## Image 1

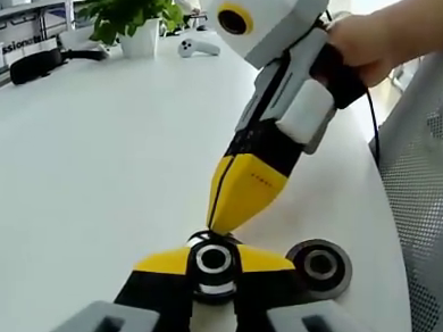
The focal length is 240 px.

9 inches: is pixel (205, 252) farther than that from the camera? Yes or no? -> No
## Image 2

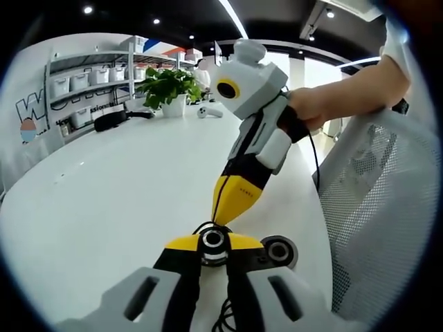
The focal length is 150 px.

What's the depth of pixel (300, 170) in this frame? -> Its depth is about 10.3 inches.
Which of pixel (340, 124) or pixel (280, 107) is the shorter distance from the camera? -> It's pixel (280, 107).
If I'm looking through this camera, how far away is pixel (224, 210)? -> Approximately 4.9 inches.
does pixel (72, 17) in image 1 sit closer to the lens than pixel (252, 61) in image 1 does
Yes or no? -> No
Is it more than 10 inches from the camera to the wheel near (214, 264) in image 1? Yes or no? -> No
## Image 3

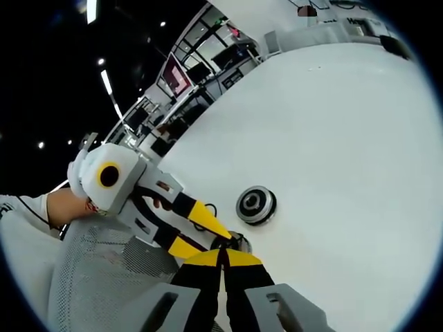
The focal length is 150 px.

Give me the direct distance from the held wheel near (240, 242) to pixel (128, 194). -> roughly 5.4 inches
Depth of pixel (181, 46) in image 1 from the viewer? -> It's 25.7 inches away.
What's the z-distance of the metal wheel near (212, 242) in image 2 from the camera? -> 4.7 inches.
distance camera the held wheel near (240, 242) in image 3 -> Estimated at 5.2 inches.
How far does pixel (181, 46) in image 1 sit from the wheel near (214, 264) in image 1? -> Just about 26.8 inches.
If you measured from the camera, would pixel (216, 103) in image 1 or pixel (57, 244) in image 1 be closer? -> Pixel (57, 244) in image 1 is in front.
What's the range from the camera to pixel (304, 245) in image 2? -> It's 4.9 inches away.
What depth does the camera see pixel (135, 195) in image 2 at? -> Its depth is about 7.8 inches.
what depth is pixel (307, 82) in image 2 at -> Close to 158.8 inches.
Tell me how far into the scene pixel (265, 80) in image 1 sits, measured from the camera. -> It's roughly 6.7 inches from the lens.
